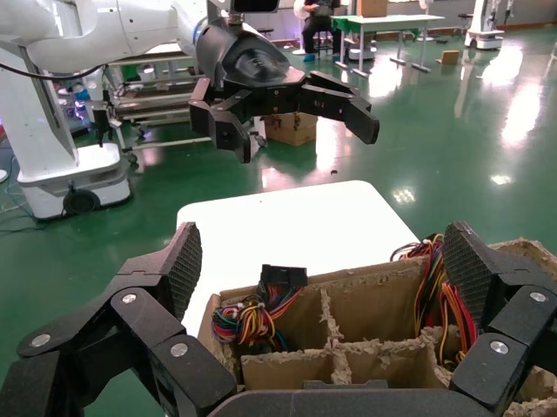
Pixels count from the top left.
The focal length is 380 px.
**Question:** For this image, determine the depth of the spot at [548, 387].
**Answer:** approx. 0.32 metres

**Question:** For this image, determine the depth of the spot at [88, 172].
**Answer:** approx. 2.40 metres

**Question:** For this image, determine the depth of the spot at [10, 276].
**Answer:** approx. 2.08 metres

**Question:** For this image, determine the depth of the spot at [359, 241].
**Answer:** approx. 0.91 metres

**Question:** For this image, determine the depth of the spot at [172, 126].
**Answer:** approx. 3.84 metres

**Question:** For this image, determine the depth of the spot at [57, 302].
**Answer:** approx. 1.89 metres

